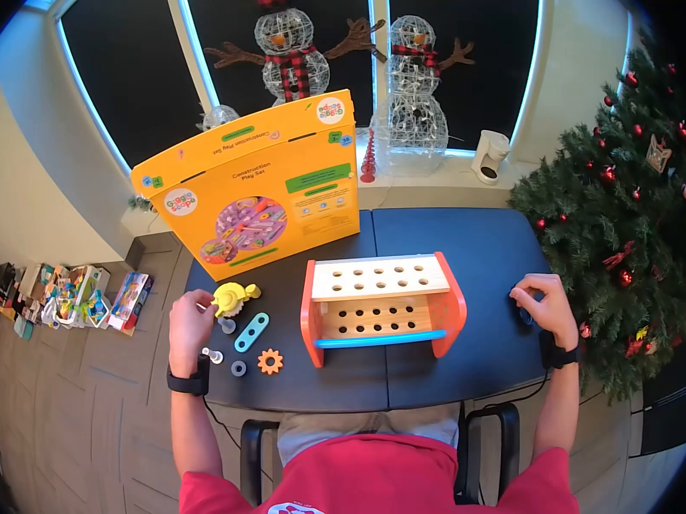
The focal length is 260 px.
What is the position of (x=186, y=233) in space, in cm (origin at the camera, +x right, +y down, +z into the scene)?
(-31.0, -5.0, 45.7)

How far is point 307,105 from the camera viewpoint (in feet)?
1.210

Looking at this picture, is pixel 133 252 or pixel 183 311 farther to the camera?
pixel 133 252

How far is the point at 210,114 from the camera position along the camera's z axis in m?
0.917

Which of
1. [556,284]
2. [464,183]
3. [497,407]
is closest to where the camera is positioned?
[556,284]

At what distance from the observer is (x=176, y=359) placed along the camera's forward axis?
12.17 inches

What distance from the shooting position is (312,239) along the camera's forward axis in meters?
0.615

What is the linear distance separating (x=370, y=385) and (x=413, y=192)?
1064 millimetres

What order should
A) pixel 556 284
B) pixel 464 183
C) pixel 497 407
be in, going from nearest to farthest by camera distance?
1. pixel 556 284
2. pixel 497 407
3. pixel 464 183

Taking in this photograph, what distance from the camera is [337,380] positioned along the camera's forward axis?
466mm

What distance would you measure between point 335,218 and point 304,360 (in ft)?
1.030

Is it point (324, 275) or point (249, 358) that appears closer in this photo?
point (324, 275)

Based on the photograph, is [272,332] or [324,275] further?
[272,332]

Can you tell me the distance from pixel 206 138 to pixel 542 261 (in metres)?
0.850

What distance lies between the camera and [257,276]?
2.001ft

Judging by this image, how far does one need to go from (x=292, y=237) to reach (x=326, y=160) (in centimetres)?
20.5

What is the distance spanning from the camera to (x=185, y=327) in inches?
12.79

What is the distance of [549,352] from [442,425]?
0.888 feet

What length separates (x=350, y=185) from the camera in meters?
0.525

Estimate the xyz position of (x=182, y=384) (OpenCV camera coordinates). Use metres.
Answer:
(-0.228, 0.181, 0.293)

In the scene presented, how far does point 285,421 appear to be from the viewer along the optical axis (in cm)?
49.6

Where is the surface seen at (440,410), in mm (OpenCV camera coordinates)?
(218, 335, 480)

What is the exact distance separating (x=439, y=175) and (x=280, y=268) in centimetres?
102.8
